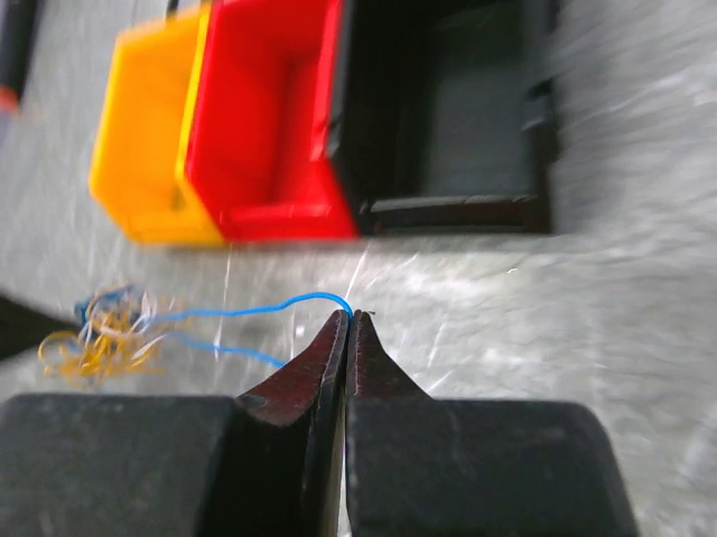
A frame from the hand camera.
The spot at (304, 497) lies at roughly 61 millimeters from the camera.
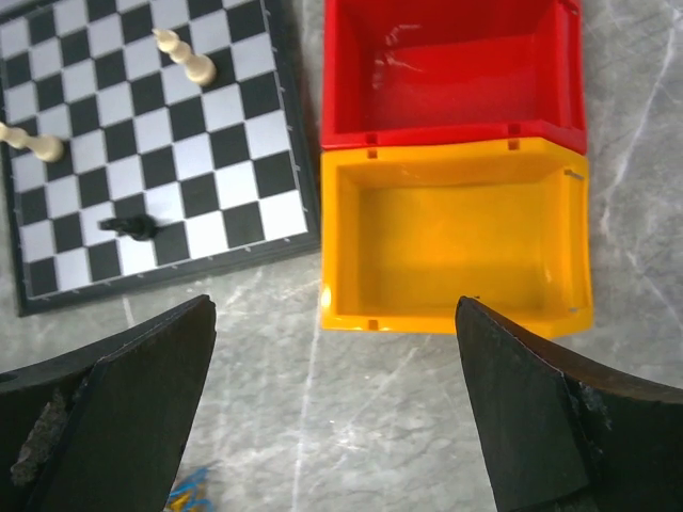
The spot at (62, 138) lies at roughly 405 millimeters from the camera.
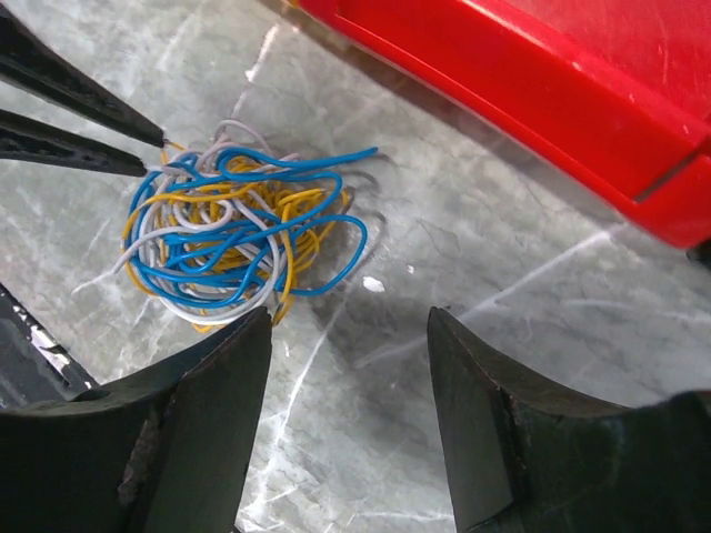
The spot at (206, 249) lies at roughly 136 millimeters from the camera.
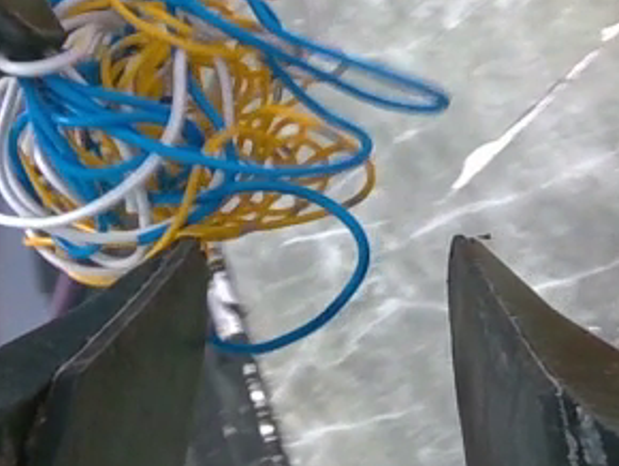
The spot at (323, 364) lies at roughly 291 millimeters from the camera.
